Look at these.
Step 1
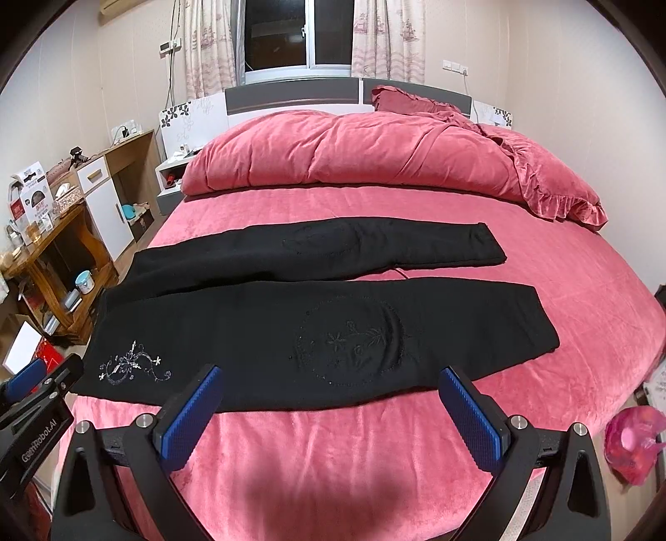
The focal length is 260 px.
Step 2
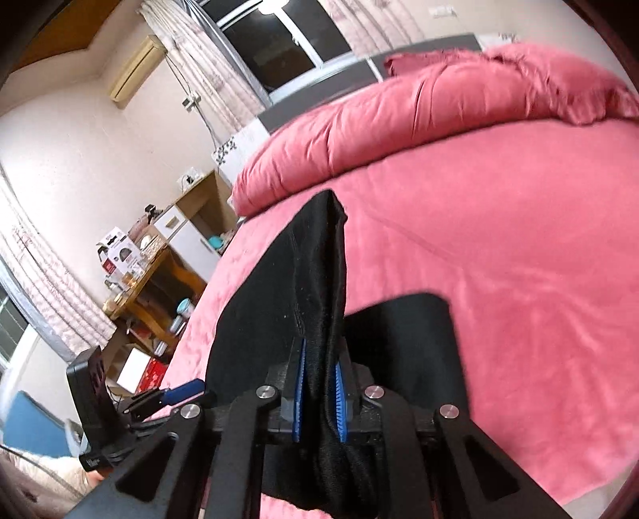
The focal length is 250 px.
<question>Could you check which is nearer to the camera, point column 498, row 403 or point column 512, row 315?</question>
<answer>Point column 498, row 403.</answer>
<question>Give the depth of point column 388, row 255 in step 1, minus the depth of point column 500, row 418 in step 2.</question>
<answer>11.6 inches.</answer>
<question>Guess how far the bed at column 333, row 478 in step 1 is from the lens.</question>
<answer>Around 8.5 inches.</answer>
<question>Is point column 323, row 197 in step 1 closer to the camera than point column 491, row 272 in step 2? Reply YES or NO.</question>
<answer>NO.</answer>
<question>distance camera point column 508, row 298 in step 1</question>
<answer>Around 14.7 inches.</answer>
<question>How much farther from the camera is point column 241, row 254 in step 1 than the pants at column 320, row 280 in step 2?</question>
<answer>10.9 inches.</answer>
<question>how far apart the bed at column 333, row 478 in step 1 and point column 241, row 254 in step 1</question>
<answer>Around 14.0 inches.</answer>
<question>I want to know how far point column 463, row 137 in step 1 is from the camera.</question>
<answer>Around 25.6 inches.</answer>
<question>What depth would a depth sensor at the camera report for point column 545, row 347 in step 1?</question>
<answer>Around 11.8 inches.</answer>
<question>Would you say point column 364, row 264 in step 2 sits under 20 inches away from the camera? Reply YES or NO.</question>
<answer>YES.</answer>
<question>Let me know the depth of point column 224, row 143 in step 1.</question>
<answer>Around 24.5 inches.</answer>
